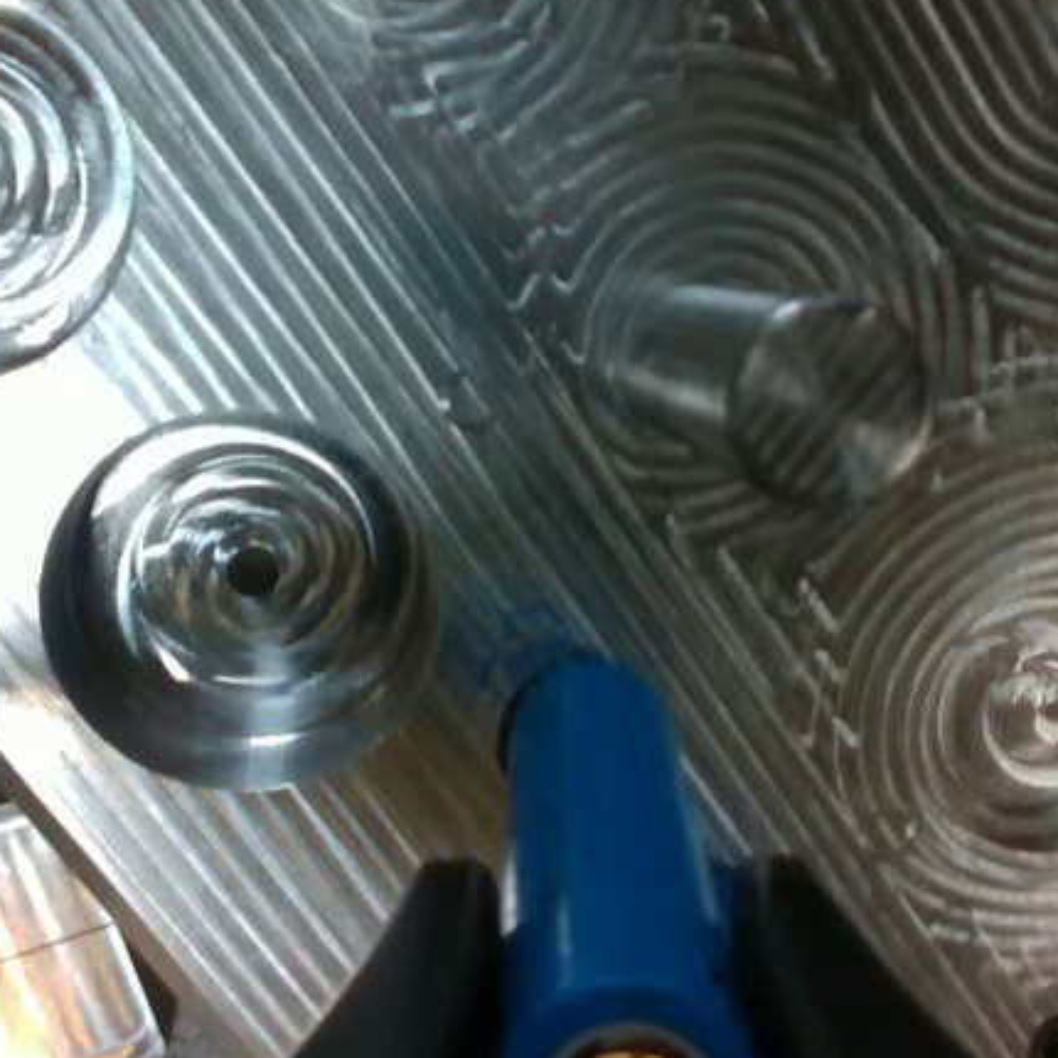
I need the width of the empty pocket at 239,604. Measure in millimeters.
Around 40 millimeters
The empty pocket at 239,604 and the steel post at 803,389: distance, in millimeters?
Around 73 millimeters
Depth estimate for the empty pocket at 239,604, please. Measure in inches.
Around 6.4 inches
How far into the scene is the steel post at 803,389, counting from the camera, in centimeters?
Around 11.6 centimeters
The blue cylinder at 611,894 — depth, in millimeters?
Around 100 millimeters
